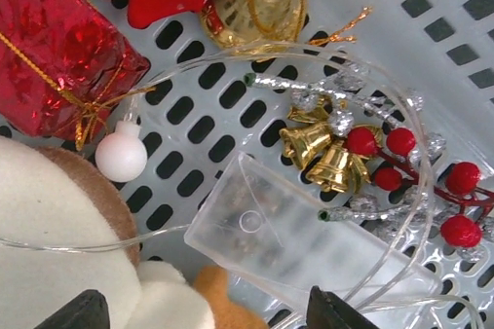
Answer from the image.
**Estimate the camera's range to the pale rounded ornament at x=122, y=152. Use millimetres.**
115 mm

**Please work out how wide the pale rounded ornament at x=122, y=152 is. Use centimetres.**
1.5 cm

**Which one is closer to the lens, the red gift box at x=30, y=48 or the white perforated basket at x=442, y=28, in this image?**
the red gift box

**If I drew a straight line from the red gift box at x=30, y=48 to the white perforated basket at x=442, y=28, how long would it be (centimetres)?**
11.3 cm

